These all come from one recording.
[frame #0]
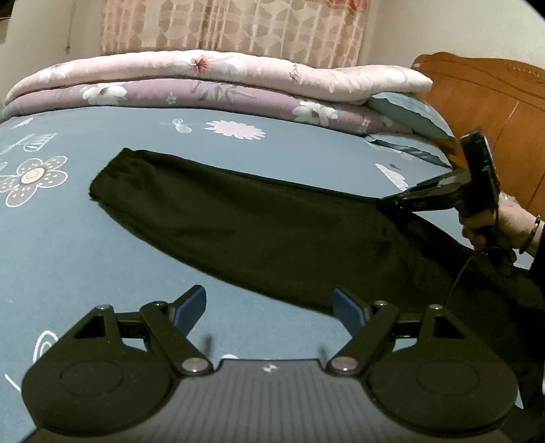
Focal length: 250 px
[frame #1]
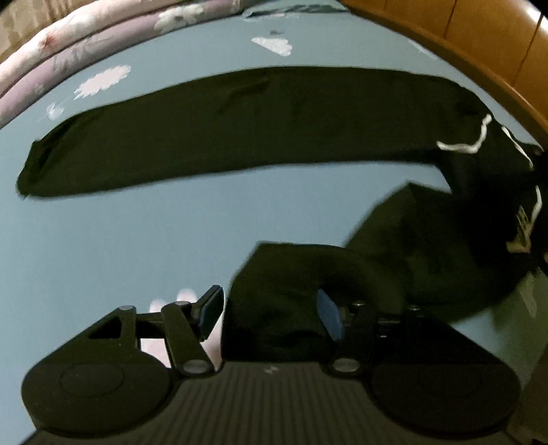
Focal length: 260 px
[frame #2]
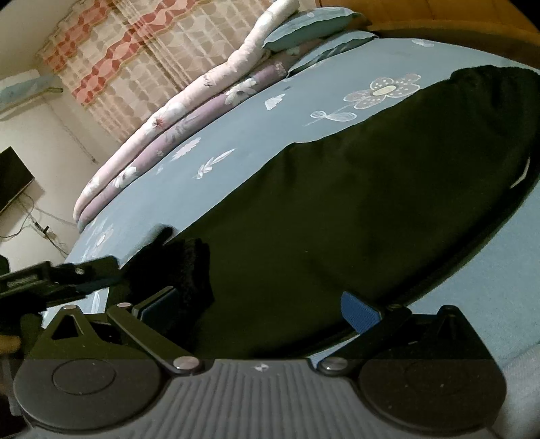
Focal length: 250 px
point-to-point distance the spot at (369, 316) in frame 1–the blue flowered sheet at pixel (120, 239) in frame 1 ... 22.0 cm.
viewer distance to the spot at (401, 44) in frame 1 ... 51.6 cm.
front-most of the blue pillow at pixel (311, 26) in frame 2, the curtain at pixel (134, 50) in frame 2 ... The blue pillow.
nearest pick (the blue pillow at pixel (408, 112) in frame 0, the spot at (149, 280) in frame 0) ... The spot at (149, 280) in frame 0.
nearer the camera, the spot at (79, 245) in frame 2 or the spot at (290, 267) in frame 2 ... The spot at (290, 267) in frame 2.
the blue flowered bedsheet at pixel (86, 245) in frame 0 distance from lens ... 20.0 cm.
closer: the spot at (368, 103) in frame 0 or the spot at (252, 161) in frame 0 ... The spot at (252, 161) in frame 0.
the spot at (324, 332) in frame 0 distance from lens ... 18.8 cm.
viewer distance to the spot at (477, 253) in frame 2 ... 12.8 cm.
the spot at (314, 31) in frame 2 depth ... 77.6 cm.
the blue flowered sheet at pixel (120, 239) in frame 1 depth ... 21.0 cm.
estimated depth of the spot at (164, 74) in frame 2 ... 203.3 cm.
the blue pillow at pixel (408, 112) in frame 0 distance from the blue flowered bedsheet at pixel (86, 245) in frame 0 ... 96.0 cm.
